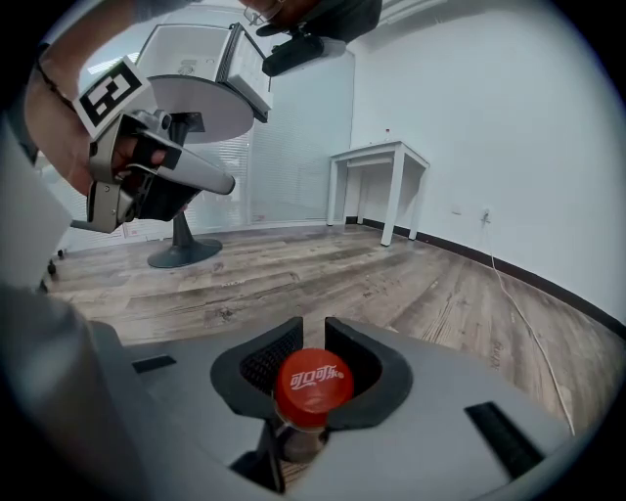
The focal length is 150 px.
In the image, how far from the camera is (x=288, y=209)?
136.0 cm

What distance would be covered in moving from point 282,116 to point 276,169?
0.488 meters

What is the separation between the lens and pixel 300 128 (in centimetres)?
114.7

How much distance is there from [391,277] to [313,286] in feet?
1.154

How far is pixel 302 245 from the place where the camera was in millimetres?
913

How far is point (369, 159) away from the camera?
1.064 metres

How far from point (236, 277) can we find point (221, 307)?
0.545ft

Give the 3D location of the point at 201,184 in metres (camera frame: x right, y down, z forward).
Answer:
(-0.110, -0.059, 0.115)

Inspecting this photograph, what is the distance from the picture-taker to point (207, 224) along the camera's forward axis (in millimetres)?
1033

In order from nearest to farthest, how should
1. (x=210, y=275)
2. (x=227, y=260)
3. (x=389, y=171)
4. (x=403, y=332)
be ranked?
(x=403, y=332) → (x=210, y=275) → (x=227, y=260) → (x=389, y=171)

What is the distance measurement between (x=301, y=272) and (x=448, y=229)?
1.287 m

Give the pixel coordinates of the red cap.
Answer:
[314,386]

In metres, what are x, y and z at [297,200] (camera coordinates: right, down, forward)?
(-0.166, -0.437, 1.379)

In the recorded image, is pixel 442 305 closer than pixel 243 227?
Yes

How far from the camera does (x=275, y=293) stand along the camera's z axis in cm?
45.5

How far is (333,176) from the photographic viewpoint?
1.424 meters

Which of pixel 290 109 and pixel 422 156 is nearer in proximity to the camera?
pixel 422 156

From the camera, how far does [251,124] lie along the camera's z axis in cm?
64.5
